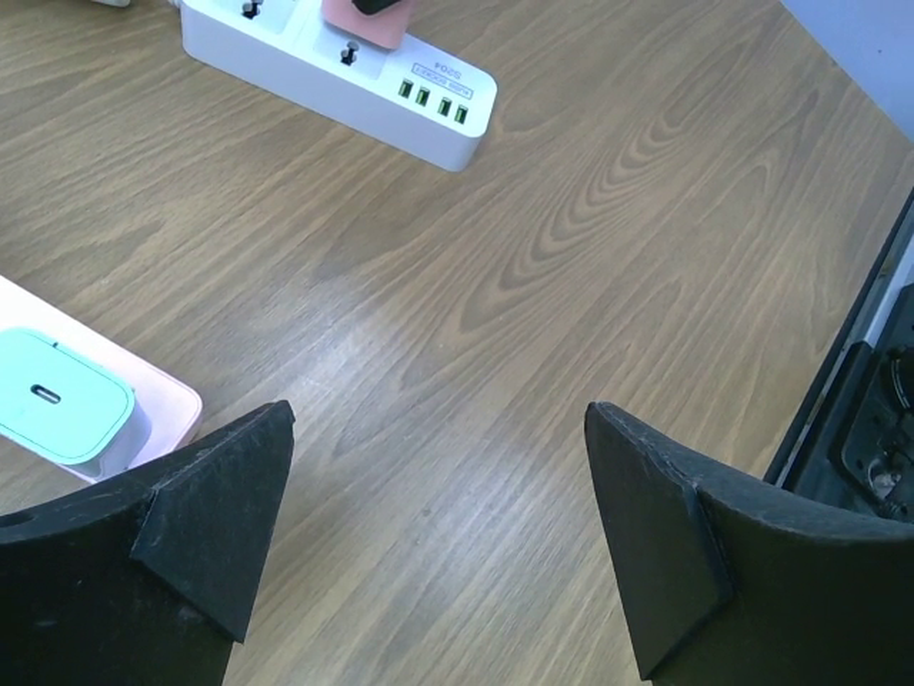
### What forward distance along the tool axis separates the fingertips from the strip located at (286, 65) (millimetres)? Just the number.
200

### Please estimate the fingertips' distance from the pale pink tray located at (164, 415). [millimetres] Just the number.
113

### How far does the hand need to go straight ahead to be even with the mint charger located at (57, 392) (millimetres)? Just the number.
7

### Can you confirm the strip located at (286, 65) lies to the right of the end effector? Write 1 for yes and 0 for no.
0

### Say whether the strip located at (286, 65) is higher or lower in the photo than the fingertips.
higher

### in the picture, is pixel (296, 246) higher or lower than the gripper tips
higher

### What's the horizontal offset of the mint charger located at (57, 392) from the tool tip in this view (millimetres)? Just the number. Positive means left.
107

